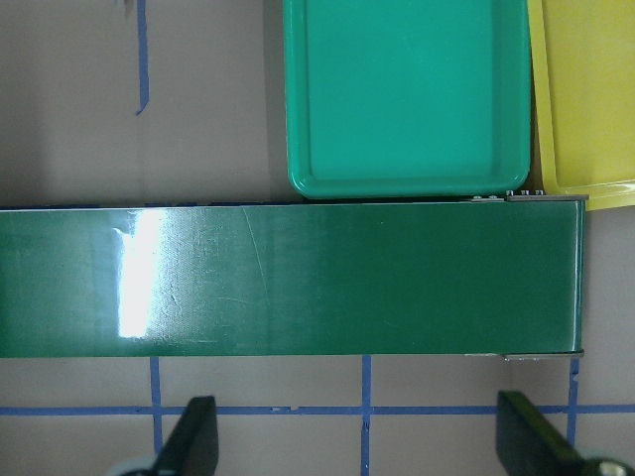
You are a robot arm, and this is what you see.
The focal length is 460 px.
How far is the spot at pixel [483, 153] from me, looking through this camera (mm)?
504 millimeters.

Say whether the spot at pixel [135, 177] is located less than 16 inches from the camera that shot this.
Nope.

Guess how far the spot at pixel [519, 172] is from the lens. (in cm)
48.3 centimeters.

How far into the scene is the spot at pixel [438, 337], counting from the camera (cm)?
45.8 centimeters.

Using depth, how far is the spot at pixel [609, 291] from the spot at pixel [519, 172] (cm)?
17.8 centimeters.

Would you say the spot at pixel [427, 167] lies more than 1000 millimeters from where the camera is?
Nope.

